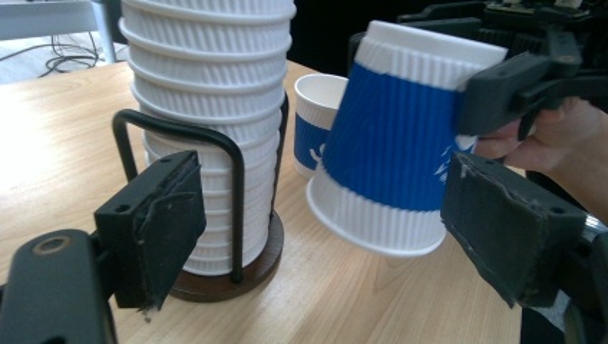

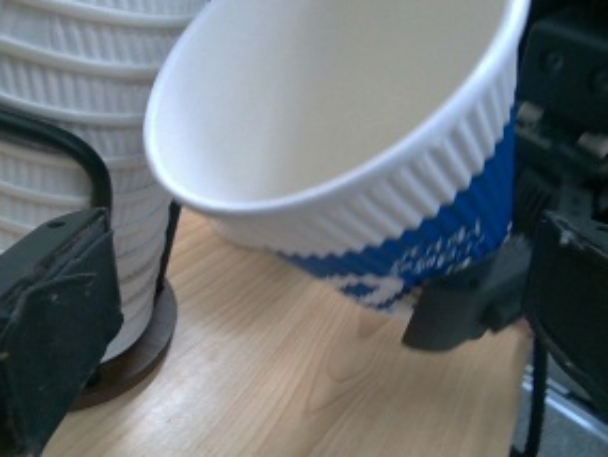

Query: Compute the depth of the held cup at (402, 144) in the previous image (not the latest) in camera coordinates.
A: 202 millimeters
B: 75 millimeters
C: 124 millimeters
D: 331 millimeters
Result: C: 124 millimeters
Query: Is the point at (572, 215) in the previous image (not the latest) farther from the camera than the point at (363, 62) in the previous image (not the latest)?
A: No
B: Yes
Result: A: No
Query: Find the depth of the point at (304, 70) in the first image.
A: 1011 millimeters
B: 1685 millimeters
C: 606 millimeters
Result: C: 606 millimeters
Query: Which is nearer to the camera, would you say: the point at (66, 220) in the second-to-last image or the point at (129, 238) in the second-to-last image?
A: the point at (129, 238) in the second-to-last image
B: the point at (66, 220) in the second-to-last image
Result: A: the point at (129, 238) in the second-to-last image
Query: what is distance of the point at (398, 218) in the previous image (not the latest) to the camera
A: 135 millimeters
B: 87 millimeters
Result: A: 135 millimeters
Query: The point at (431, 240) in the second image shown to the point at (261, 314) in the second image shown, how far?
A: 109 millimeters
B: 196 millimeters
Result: B: 196 millimeters
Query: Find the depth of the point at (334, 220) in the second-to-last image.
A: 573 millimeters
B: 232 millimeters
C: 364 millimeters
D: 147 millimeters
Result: D: 147 millimeters
